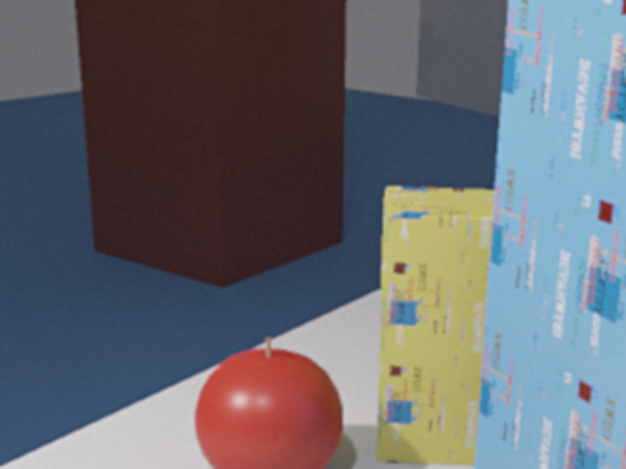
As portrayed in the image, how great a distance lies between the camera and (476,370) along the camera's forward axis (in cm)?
54.9

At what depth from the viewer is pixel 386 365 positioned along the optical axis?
55.2 cm

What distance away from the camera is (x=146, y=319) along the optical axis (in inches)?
96.96

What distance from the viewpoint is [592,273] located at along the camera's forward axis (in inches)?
16.51

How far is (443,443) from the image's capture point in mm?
563

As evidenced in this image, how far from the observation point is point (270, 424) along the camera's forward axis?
504 millimetres

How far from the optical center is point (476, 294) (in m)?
0.536

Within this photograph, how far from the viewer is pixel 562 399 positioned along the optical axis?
44.8 cm

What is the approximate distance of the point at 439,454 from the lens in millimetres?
566
